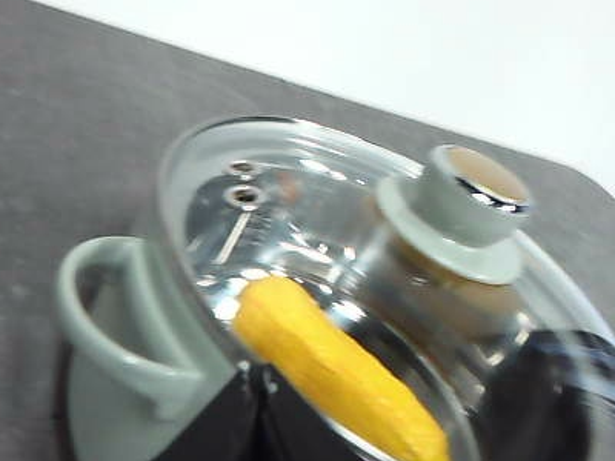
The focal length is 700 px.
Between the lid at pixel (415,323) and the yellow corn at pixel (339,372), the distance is 3.2 in.
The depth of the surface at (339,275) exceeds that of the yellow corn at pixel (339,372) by 3.2 in.
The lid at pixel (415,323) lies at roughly 15.4 in from the camera.
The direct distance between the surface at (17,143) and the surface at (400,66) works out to 21.8 in.
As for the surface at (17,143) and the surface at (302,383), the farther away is the surface at (17,143).
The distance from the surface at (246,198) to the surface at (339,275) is 3.2 in.
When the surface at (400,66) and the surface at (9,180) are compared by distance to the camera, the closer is the surface at (9,180).
